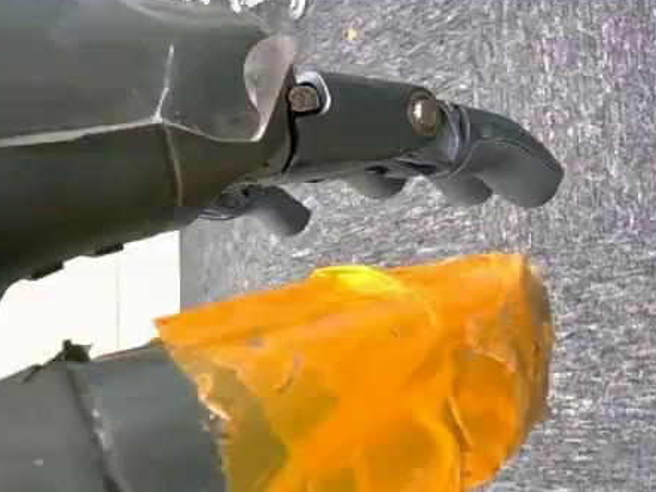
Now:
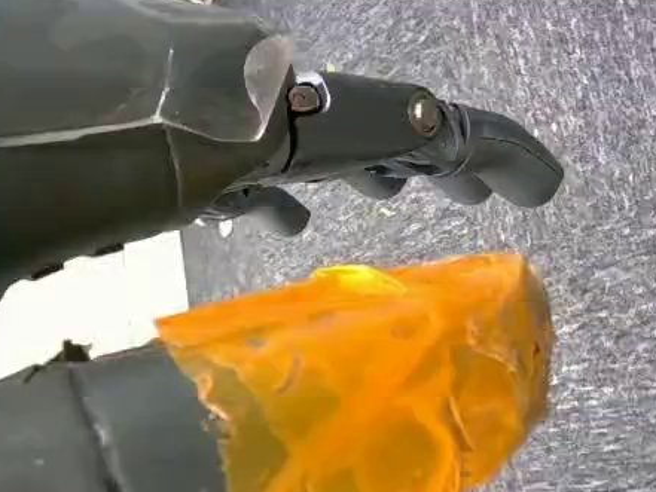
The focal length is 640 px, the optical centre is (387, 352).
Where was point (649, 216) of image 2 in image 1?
[652, 236]
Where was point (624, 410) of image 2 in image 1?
[599, 424]
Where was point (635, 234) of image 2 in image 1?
[636, 252]
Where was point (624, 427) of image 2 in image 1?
[597, 440]
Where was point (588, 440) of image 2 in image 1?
[561, 448]
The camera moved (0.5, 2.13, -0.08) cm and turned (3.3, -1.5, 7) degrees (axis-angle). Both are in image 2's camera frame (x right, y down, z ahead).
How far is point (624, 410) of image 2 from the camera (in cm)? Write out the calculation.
Match in image 1: (599, 424)
Lens distortion: small
Corrected for the turn = (599, 424) rotated by (-3.3, 1.5, -7) degrees = (629, 434)
Shift in y = 434 − 410 = 24 px
Pixels from centre = 434 − 352 = 82 px
Depth = (focal length × move down − pixels from centre × move ahead) ÷ shift = (640 × 2.13 − 82 × (-0.08)) ÷ 24 = (1363.2 − (-6.56)) ÷ 24 = 1369.76 ÷ 24 = 57.1 cm
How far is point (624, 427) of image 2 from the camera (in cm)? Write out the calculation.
Match in image 1: (597, 440)
Lens distortion: small
Corrected for the turn = (597, 440) rotated by (-3.3, 1.5, -7) degrees = (629, 451)
Shift in y = 451 − 427 = 24 px
Pixels from centre = 451 − 352 = 99 px
Depth = (focal length × move down − pixels from centre × move ahead) ÷ shift = (640 × 2.13 − 99 × (-0.08)) ÷ 24 = (1363.2 − (-7.92)) ÷ 24 = 1371.12 ÷ 24 = 57.1 cm
